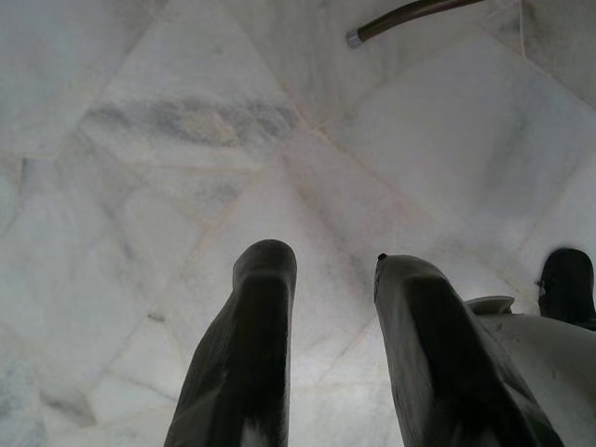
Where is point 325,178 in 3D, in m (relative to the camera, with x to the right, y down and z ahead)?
(0.040, -0.074, 0.638)

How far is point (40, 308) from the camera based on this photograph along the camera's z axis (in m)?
0.706

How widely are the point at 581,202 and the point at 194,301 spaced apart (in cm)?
65.1

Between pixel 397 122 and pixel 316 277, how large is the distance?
11.41 inches

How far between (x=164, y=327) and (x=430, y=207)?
505 millimetres

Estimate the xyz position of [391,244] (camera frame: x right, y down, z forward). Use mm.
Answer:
(148, 37, 623)

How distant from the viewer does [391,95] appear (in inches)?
24.61

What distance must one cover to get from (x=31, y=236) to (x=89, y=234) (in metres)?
0.123

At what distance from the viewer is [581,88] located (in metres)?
0.587

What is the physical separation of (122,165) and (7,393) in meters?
0.484

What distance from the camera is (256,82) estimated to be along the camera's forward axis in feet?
2.143

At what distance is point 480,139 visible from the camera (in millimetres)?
606

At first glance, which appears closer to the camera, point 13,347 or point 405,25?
point 405,25

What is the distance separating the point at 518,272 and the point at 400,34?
1.406 feet

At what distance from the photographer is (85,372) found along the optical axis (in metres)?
0.691

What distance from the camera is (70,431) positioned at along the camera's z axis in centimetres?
69.4

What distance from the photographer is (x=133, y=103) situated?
683 millimetres

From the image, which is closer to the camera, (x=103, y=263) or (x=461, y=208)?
(x=461, y=208)

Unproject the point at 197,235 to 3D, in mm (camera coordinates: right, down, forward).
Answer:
(-182, 23, 665)

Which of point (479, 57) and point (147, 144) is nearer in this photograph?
point (479, 57)

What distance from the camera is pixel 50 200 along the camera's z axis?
0.706 metres
